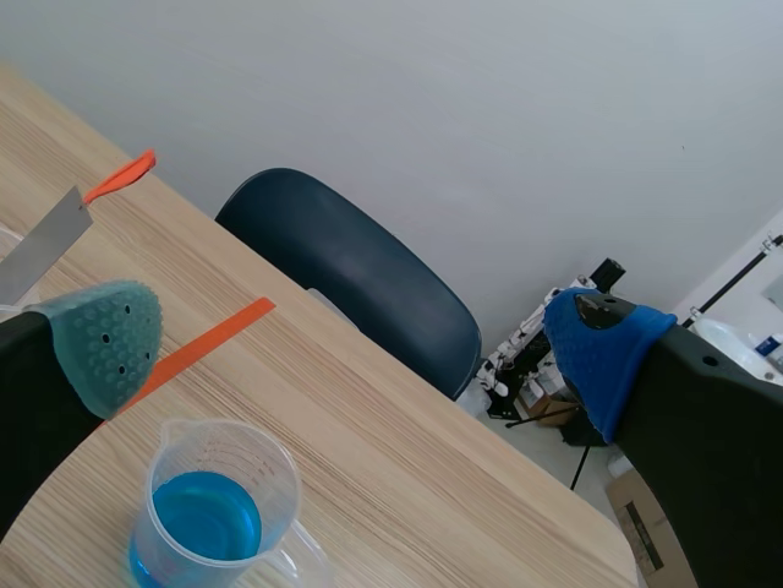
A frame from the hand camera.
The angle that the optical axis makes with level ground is 29 deg.
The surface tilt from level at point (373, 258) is 50 deg.
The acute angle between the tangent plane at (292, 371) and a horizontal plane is 0 deg.
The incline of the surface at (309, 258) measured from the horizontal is 73 deg.
